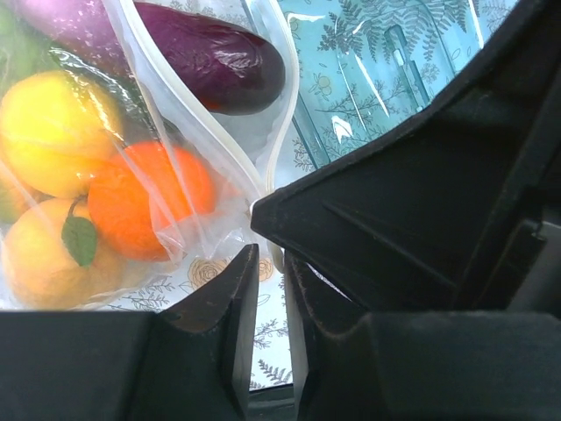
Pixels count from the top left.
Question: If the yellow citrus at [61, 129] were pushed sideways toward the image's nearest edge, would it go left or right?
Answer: left

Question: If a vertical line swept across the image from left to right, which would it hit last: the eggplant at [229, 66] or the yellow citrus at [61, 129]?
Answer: the eggplant

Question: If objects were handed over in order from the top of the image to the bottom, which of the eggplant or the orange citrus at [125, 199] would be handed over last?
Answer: the orange citrus

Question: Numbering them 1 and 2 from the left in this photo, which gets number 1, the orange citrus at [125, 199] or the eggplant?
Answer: the orange citrus

